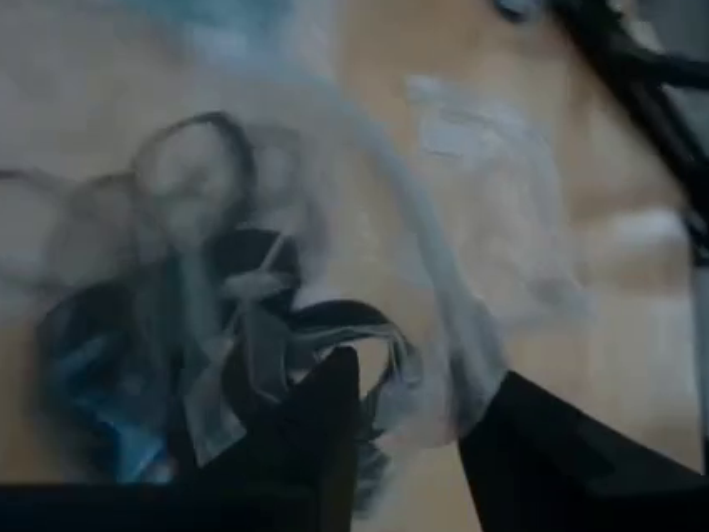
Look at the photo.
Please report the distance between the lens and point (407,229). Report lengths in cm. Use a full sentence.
Point (407,229) sits 29.1 centimetres from the camera.
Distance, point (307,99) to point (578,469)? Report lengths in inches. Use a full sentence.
The 3D distance between point (307,99) and point (578,469) comes to 8.9 inches.
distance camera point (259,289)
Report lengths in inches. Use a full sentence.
Point (259,289) sits 8.4 inches from the camera.
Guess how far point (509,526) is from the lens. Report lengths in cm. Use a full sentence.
Along the camera's viewing axis, point (509,526) is 7.5 centimetres out.
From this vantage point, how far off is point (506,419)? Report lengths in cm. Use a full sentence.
The camera sees point (506,419) at a depth of 7.5 centimetres.
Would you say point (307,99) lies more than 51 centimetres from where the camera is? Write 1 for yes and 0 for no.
0
